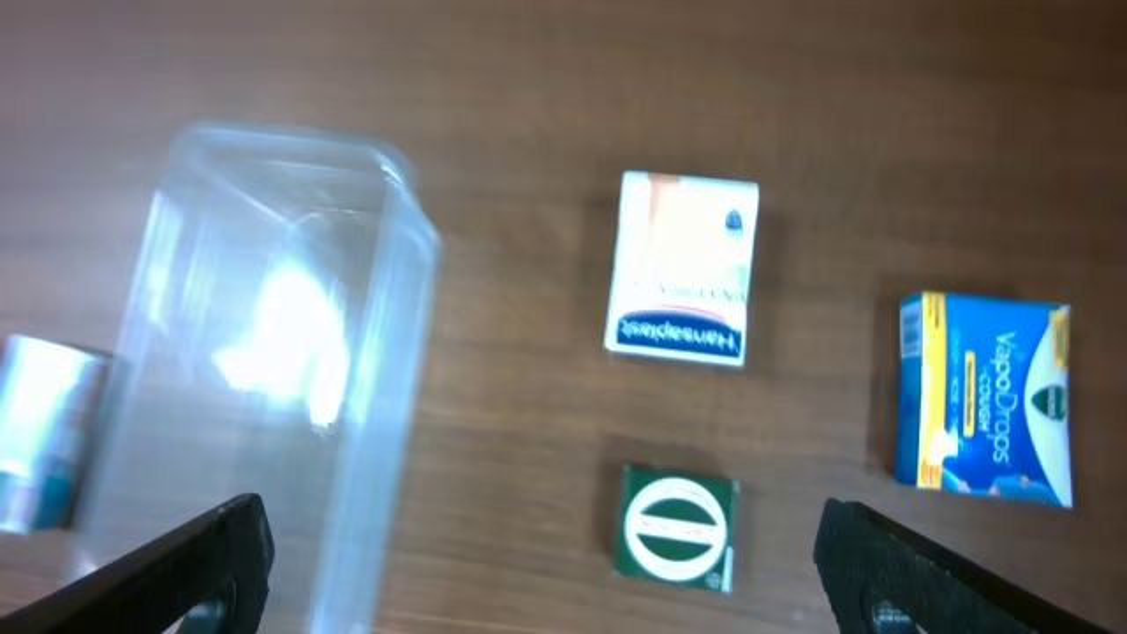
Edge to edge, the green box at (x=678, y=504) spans 6 cm.
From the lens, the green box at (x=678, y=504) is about 33 cm away.
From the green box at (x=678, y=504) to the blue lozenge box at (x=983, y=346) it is 20 cm.
